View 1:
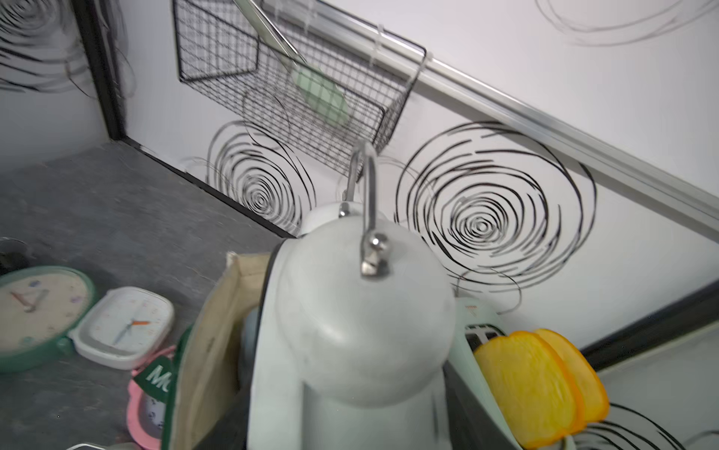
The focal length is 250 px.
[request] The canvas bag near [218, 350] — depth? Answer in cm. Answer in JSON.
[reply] {"value_cm": 23.6}
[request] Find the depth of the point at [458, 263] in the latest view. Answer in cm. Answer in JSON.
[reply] {"value_cm": 52.2}
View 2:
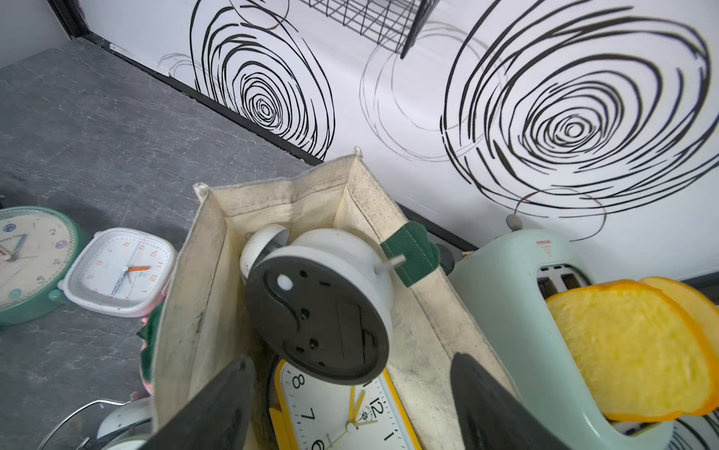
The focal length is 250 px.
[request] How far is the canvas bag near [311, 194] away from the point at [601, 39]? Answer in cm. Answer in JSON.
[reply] {"value_cm": 33.4}
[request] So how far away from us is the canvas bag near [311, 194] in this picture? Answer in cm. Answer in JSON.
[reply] {"value_cm": 20.4}
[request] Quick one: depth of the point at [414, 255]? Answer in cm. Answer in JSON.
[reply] {"value_cm": 18.9}
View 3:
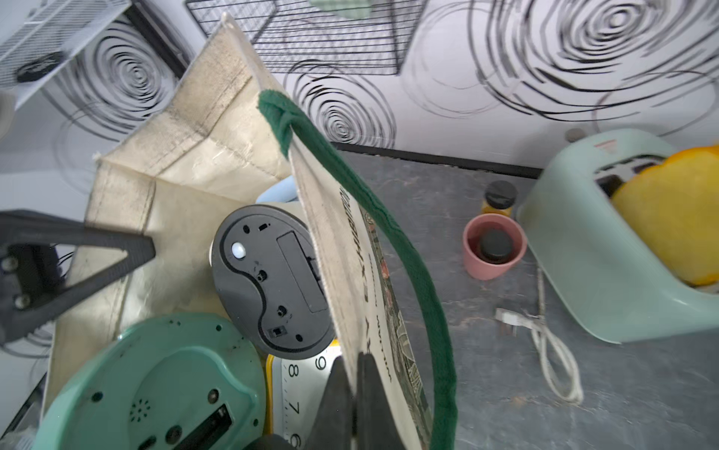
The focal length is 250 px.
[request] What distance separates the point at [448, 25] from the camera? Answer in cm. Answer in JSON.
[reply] {"value_cm": 39.0}
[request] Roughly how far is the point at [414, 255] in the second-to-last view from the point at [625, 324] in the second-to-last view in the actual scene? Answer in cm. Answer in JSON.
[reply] {"value_cm": 21.7}
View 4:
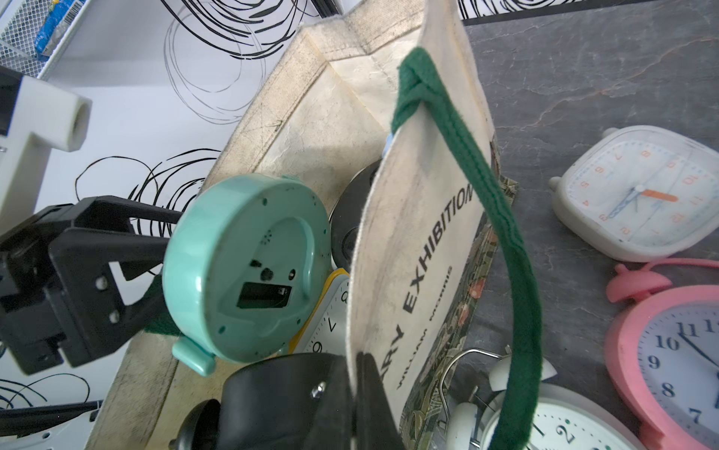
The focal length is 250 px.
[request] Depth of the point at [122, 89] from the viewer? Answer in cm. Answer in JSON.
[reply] {"value_cm": 43.7}
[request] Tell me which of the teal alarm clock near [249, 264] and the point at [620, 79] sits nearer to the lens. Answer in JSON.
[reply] {"value": "teal alarm clock near [249, 264]"}
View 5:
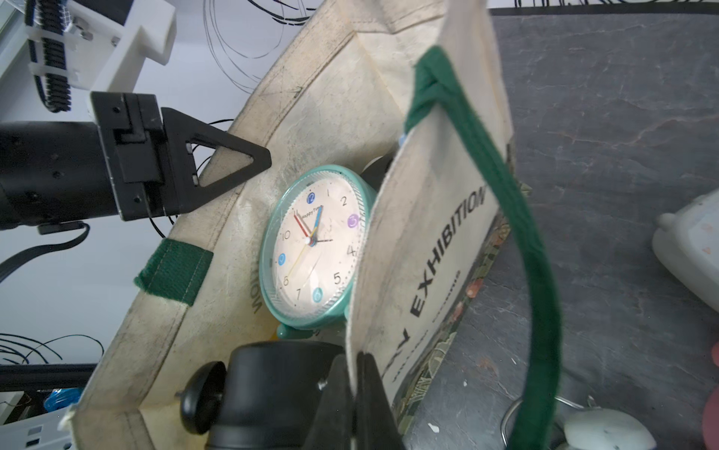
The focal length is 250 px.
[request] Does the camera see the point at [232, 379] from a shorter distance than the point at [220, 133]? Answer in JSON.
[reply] {"value": true}
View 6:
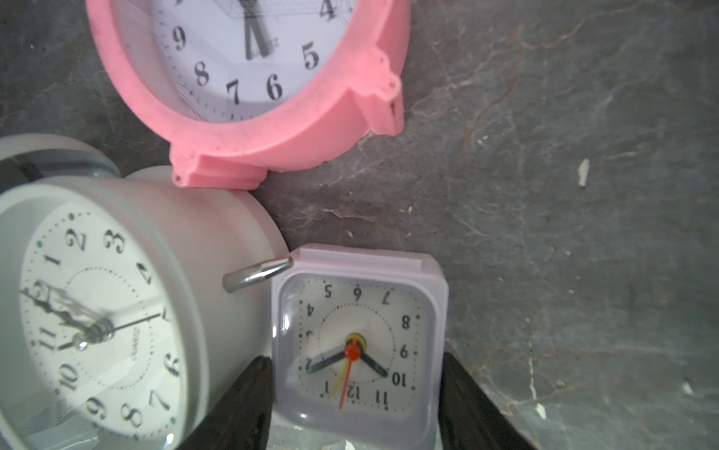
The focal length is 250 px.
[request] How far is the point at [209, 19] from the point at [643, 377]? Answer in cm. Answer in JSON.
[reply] {"value_cm": 20.0}
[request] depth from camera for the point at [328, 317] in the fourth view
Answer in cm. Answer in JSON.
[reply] {"value_cm": 21.1}
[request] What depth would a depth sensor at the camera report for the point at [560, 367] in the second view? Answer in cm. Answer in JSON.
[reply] {"value_cm": 24.5}
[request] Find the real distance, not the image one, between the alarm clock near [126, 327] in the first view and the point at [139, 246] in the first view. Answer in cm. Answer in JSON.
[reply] {"value_cm": 17.4}
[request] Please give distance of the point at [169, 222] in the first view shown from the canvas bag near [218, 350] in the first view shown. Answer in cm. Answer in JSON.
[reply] {"value_cm": 40.5}
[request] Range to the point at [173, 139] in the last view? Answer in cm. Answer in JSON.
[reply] {"value_cm": 8.0}
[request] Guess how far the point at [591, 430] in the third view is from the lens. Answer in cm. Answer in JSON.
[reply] {"value_cm": 32.6}
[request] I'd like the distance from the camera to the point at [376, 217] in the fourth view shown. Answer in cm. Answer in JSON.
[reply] {"value_cm": 8.8}
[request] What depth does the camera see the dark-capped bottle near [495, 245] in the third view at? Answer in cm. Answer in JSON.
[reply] {"value_cm": 35.2}
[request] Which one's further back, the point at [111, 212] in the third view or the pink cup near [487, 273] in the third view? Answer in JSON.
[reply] {"value": "pink cup near [487, 273] in the third view"}
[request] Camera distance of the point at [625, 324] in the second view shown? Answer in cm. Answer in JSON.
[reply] {"value_cm": 23.0}
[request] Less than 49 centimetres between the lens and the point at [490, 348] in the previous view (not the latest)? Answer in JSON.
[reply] {"value": true}
